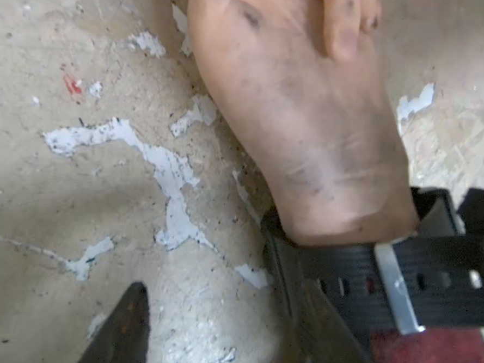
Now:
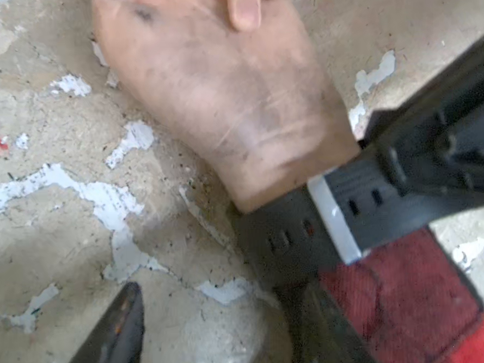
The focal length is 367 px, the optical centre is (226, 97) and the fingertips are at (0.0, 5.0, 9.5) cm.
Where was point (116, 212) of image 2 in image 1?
[174, 180]
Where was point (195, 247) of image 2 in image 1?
[239, 230]
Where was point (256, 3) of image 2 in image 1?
[355, 36]
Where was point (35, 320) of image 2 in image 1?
[89, 269]
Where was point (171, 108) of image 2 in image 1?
[256, 122]
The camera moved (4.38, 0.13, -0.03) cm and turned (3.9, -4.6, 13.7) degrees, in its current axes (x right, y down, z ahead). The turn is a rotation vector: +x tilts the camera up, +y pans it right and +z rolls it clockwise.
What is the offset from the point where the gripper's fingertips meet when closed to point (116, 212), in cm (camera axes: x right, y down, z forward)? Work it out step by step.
Match in image 1: (174, 180)
Lens distortion: small
With the camera's turn undone = (174, 180) rotated by (-3.9, 4.6, -13.7) degrees = (227, 213)
Shift in x = 227 - 116 = 111 px
Pixels from centre = 227 - 226 = 1 px
Depth = (focal length · move right - pixels from centre · move ahead) / shift = (367 · 4.38 - 1 · (-0.03)) / 111 = (1607.46 - (-0.03)) / 111 = 1607.49 / 111 = 14.5 cm
Right of the camera ≈ -4.4 cm
Down from the camera ≈ 4.3 cm
From the fingertips = (right, down, depth) - fingertips = (-4.4, 4.3, 14.5) - (0.0, 5.0, 9.5) = (-4.4, -0.7, 5.0) cm
Would closing now pinch that exact spot? no
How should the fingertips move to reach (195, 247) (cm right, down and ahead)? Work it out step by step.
Match in image 1: (239, 230)
Lens distortion: small
With the camera's turn undone = (239, 230) rotated by (-3.9, 4.6, -13.7) degrees = (305, 249)
Shift in x = 305 - 195 = 110 px
Pixels from centre = 305 - 226 = 79 px
Depth = (focal length · move right - pixels from centre · move ahead) / shift = (367 · 4.38 - 79 · (-0.03)) / 110 = (1607.46 - (-2.37)) / 110 = 1609.83 / 110 = 14.6 cm
Right of the camera ≈ -1.2 cm
Down from the camera ≈ 5.6 cm
From the fingertips = (right, down, depth) - fingertips = (-1.2, 5.6, 14.6) - (0.0, 5.0, 9.5) = (-1.2, 0.6, 5.1) cm
Would closing now pinch that exact spot? no
